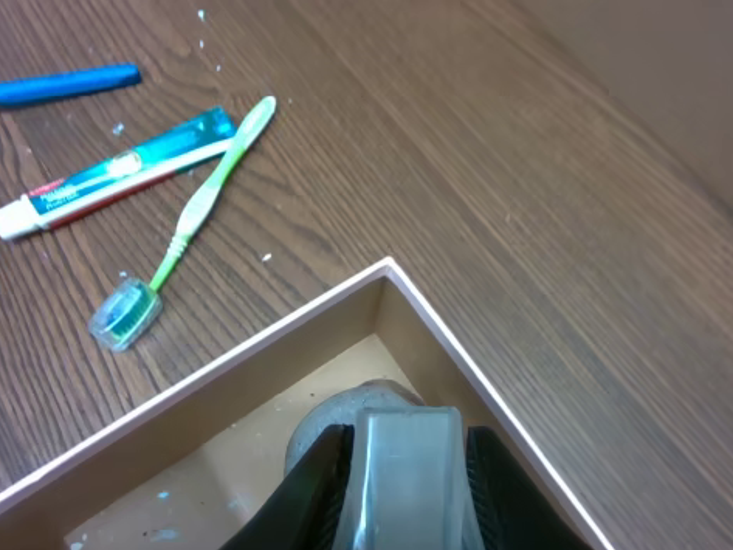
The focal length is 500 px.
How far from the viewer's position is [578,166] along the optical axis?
0.35m

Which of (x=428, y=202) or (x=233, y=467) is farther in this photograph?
(x=428, y=202)

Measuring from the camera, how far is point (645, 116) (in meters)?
0.36

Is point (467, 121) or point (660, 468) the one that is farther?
point (467, 121)

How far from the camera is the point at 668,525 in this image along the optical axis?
0.26 meters

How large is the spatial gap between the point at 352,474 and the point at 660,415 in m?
0.28

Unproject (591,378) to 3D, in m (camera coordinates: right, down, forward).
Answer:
(0.136, 0.063, 0.293)

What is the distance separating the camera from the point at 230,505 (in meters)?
0.26

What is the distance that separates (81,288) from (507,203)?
0.27 m

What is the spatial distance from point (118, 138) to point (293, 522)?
13.39 inches

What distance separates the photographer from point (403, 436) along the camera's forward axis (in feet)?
0.28

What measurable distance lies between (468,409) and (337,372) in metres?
0.10

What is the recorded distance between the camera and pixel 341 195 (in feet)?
1.09

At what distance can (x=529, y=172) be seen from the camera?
0.35 m

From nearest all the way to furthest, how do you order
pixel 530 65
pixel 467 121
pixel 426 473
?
pixel 426 473
pixel 467 121
pixel 530 65

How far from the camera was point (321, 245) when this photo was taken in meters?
0.32

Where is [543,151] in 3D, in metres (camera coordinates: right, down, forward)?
(0.129, -0.090, 0.356)

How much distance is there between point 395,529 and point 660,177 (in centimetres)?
36.5

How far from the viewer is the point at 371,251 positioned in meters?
0.32

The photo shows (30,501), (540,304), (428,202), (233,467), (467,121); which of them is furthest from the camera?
(467,121)

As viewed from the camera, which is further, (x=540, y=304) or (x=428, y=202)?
(x=428, y=202)

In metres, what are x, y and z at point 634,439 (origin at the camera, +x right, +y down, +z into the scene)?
(0.156, 0.096, 0.280)

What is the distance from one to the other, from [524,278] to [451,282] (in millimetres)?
48
